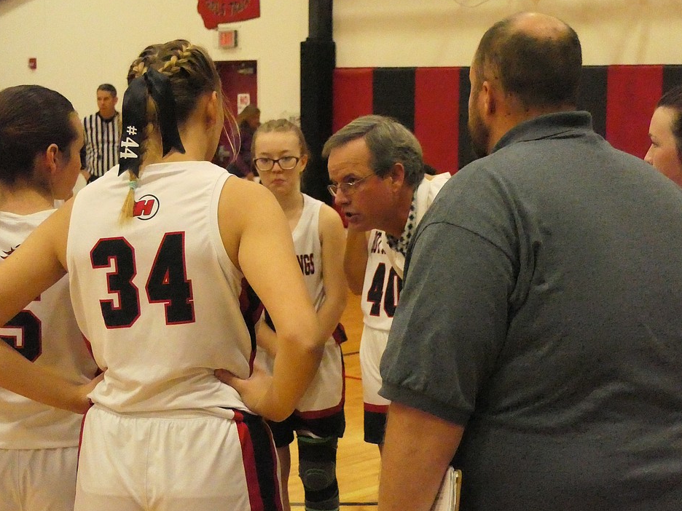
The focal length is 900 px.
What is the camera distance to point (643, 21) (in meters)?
8.38

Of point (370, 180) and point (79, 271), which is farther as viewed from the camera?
point (370, 180)

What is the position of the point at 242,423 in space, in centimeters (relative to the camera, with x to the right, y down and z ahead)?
(-21, 35, 191)

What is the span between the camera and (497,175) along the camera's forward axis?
60.1 inches

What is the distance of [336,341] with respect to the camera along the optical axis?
12.2ft

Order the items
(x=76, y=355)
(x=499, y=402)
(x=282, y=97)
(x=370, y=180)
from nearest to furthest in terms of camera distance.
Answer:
1. (x=499, y=402)
2. (x=76, y=355)
3. (x=370, y=180)
4. (x=282, y=97)

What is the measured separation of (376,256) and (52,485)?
1.88 m

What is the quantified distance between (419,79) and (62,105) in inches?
320

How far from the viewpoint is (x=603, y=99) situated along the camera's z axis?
865 cm

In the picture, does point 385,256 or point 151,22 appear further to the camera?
point 151,22

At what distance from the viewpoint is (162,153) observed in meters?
1.92

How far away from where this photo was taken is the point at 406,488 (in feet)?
5.00

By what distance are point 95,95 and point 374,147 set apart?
38.5ft

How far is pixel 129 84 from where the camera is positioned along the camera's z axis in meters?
1.94

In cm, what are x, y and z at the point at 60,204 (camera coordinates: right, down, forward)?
(-78, -14, 252)

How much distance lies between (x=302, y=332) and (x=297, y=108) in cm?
991

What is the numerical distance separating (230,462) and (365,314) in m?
1.96

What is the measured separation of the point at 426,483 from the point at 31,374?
100 cm

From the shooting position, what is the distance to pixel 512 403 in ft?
5.00

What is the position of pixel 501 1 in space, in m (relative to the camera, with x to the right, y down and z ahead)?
(1.65, -2.62, 9.32)

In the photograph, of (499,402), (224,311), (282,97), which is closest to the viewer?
(499,402)

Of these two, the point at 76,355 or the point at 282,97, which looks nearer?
the point at 76,355

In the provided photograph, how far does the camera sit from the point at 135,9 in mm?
13174
